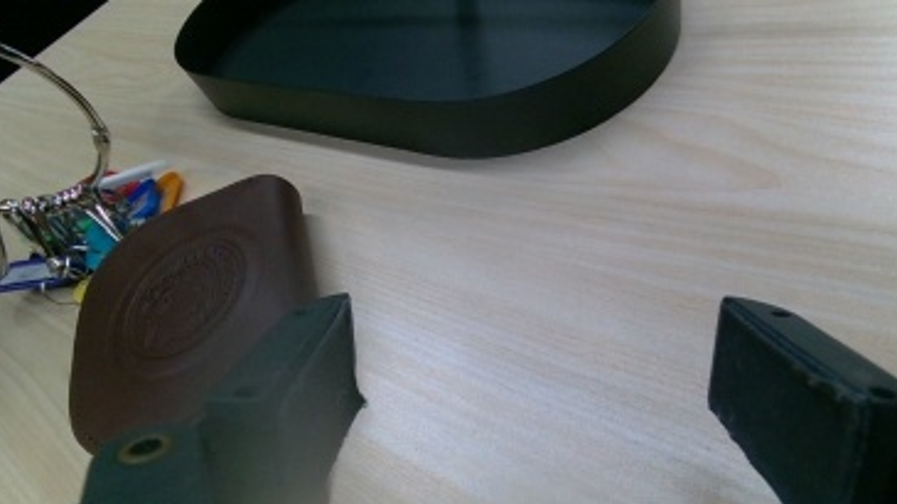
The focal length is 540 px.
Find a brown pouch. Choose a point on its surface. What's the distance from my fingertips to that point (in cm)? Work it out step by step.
Where the fingertips would meet: pixel (528, 325), depth ≈ 11.2 cm
Brown pouch: pixel (205, 276), depth ≈ 18.5 cm
Ahead = object depth - fingertip depth = 18.5 - 11.2 = 7.3 cm
Right of the fingertips ≈ -10.7 cm
Down from the fingertips ≈ -1.3 cm
Total distance = √(ahead² + right² + down²) = √(7.3² + (-10.7)² + (-1.3)²) = 13.0 cm
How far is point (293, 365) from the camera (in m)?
0.08
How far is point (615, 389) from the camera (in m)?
0.15
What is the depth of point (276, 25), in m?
0.35
